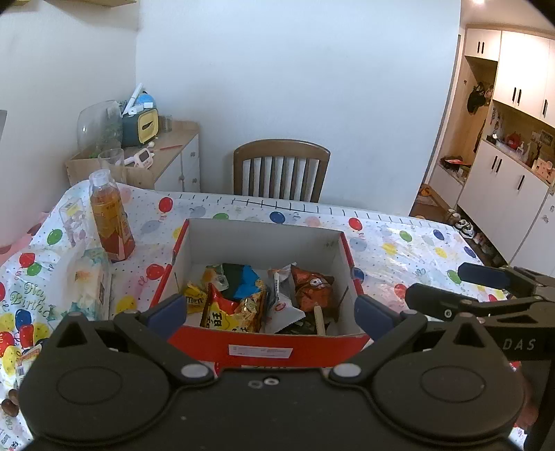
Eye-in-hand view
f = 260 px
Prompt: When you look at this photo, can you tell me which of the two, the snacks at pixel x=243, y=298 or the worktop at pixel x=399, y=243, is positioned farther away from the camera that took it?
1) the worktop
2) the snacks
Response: 1) the worktop

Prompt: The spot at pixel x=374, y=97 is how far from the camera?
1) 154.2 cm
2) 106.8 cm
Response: 2) 106.8 cm

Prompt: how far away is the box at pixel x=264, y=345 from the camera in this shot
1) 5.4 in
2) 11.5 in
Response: 2) 11.5 in

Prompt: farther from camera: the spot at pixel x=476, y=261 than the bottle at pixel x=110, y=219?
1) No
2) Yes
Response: 2) Yes

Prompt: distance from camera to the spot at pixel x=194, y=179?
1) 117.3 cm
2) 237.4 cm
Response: 1) 117.3 cm

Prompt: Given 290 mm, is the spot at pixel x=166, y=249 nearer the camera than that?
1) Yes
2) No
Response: 2) No

